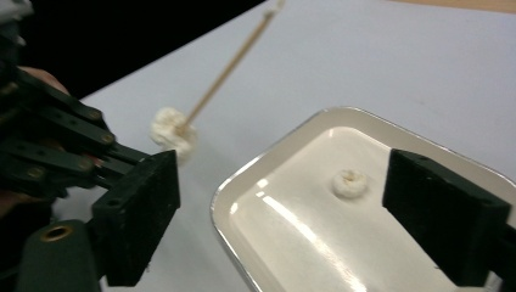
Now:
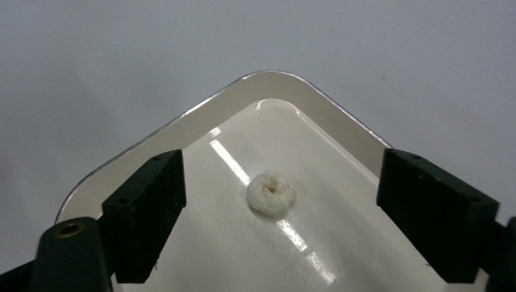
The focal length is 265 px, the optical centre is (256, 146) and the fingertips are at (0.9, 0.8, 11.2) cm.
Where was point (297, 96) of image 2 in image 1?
[358, 123]
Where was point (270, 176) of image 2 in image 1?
[348, 170]
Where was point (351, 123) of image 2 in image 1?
[401, 133]
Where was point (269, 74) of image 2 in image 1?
[334, 110]
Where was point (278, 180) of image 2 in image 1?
[354, 172]
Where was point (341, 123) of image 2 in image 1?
[394, 134]
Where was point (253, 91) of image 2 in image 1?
[325, 123]
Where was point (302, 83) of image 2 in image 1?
[359, 112]
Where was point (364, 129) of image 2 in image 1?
[412, 134]
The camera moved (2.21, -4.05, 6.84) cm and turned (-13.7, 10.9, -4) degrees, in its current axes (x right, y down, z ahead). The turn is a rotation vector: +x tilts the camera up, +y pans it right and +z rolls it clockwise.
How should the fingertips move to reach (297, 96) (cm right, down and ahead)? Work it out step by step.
Same point in image 1: (358, 123)
Lens distortion: small
With the camera's turn undone = (358, 123) rotated by (13.7, -10.9, 4) degrees = (310, 65)
Disparity in y = 65 - 96 = -31 px
Pixels from centre = 65 - 146 = -81 px
Depth = (focal length * move down - pixels from centre * move ahead) / disparity = (265 * (-4.05) - (-81) * 6.84) / (-31) = (-1073.25 - (-554.04)) / (-31) = -519.21 / (-31) = 16.7 cm
Right of the camera = (x - centre x) * depth / focal length = (297 - 256) * 16.7 / 265 = 2.6 cm
Down from the camera = (y - centre y) * depth / focal length = (96 - 146) * 16.7 / 265 = -3.2 cm
From the fingertips = (right, down, depth) - fingertips = (2.6, -3.2, 16.7) - (0.9, 0.8, 11.2) = (1.7, -4.0, 5.5) cm
Would closing now pinch that exact spot? no
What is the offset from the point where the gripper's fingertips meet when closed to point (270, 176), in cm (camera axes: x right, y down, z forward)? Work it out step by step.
Same point in image 1: (348, 170)
Lens distortion: small
With the camera's turn undone = (348, 170) rotated by (13.7, -10.9, 4) degrees = (295, 111)
Disparity in y = 111 - 176 = -65 px
Pixels from centre = 111 - 146 = -35 px
Depth = (focal length * move down - pixels from centre * move ahead) / disparity = (265 * (-4.05) - (-35) * 6.84) / (-65) = (-1073.25 - (-239.4)) / (-65) = -833.85 / (-65) = 12.8 cm
Right of the camera = (x - centre x) * depth / focal length = (270 - 256) * 12.8 / 265 = 0.7 cm
Down from the camera = (y - centre y) * depth / focal length = (176 - 146) * 12.8 / 265 = 1.4 cm
From the fingertips = (right, down, depth) - fingertips = (0.7, 1.4, 12.8) - (0.9, 0.8, 11.2) = (-0.2, 0.6, 1.6) cm
Would closing now pinch that exact spot? maybe
